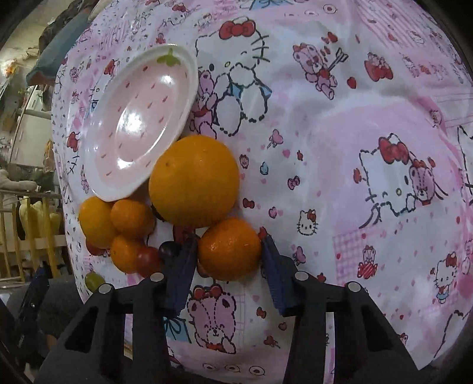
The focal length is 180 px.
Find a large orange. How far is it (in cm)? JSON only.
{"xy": [194, 180], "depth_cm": 10.1}
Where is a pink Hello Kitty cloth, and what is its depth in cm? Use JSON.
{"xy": [355, 148], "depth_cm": 9.4}
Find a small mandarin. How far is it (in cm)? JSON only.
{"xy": [229, 250], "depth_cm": 10.2}
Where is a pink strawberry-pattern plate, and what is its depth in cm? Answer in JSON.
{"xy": [139, 124], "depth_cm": 19.0}
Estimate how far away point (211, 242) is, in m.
0.107
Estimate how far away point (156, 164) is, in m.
0.116
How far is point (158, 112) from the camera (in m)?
0.177
